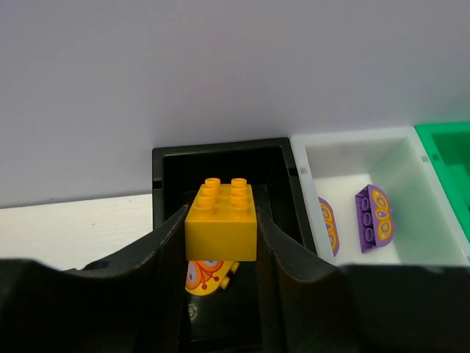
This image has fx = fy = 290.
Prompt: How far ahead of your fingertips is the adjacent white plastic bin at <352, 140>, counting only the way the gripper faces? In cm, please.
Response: 11.4 cm from the fingertips.

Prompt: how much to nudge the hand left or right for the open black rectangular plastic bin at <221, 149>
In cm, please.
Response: Maybe 0.6 cm to the left.

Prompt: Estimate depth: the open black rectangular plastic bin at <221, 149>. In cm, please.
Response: Somewhere near 24.9 cm.

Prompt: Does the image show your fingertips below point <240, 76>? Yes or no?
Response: Yes.

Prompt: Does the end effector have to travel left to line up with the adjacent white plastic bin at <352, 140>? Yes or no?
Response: No

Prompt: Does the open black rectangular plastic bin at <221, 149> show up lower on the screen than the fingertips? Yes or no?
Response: No.

